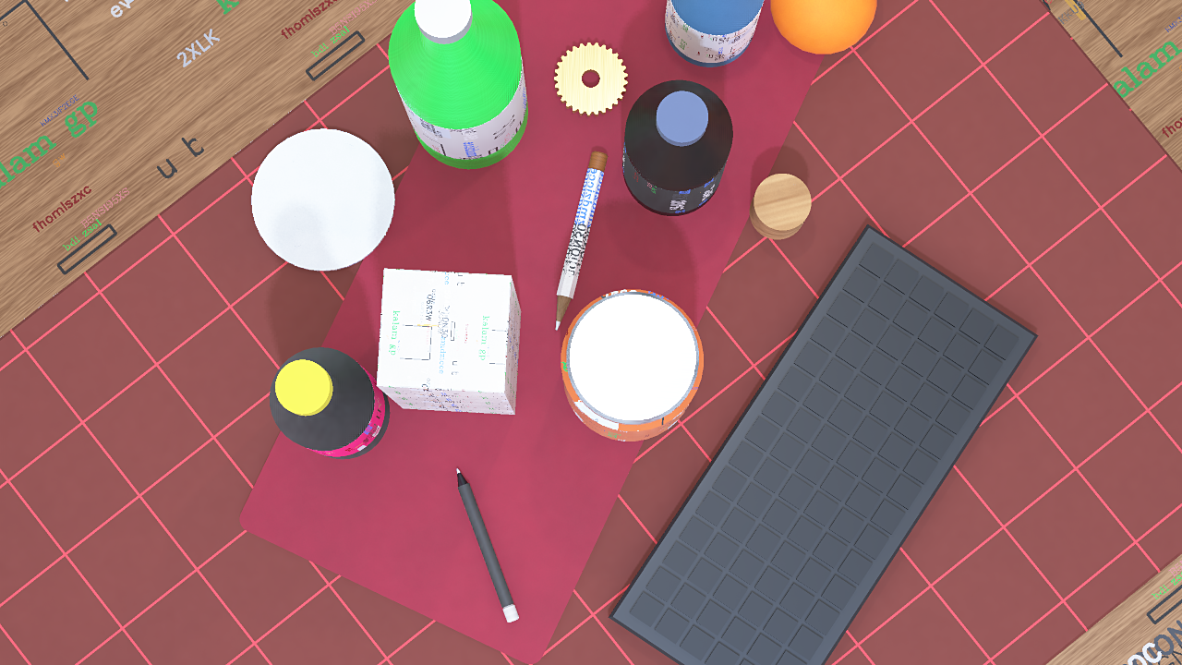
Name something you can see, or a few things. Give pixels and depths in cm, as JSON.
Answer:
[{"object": "box", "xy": [449, 341], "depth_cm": 143.5}, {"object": "pen", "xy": [487, 549], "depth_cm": 161.9}]

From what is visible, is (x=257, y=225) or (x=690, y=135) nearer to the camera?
(x=690, y=135)

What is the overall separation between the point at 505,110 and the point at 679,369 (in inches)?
7.26

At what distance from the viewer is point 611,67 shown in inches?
64.84

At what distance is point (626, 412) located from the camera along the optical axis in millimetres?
1492

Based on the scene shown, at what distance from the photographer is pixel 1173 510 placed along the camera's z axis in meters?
1.63

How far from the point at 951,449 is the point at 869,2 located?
0.944 ft

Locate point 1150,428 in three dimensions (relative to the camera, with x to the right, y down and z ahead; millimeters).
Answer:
(359, 61, 1636)

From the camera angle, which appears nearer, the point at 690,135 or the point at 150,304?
the point at 690,135

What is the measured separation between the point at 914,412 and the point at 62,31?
1204 mm

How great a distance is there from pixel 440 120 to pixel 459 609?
33.3 cm

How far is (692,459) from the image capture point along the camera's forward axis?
1.64 metres

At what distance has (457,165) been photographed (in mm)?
1640

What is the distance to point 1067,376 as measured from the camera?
1640mm

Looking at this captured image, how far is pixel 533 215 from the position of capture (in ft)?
5.40

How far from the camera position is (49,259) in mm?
2494

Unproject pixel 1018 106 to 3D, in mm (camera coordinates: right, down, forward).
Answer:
(277, -146, 1656)
